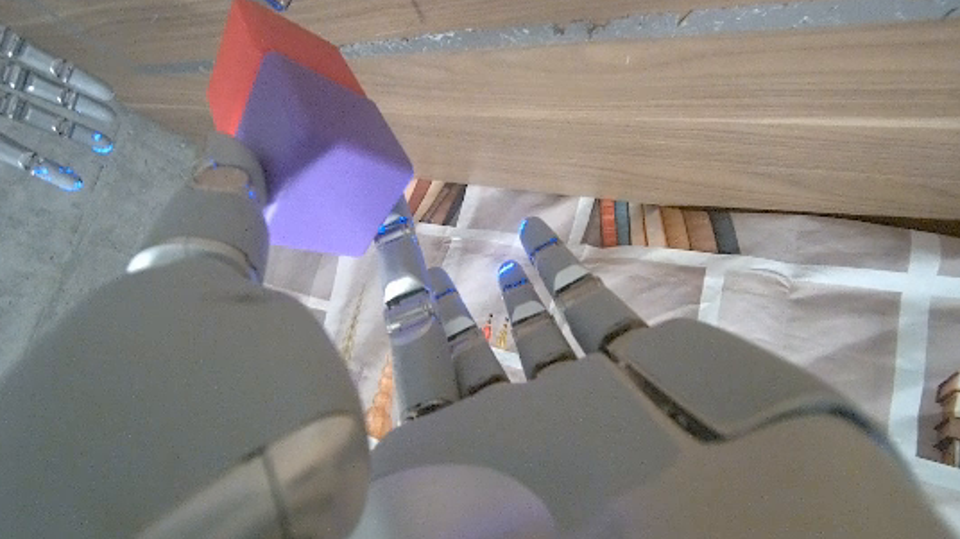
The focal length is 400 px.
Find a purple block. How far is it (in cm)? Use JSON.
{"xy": [316, 131], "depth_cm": 11.2}
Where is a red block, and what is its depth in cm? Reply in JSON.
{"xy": [271, 40], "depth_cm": 13.3}
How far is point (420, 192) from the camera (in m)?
0.661
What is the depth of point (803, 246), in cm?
40.5
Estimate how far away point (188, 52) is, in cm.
49.0
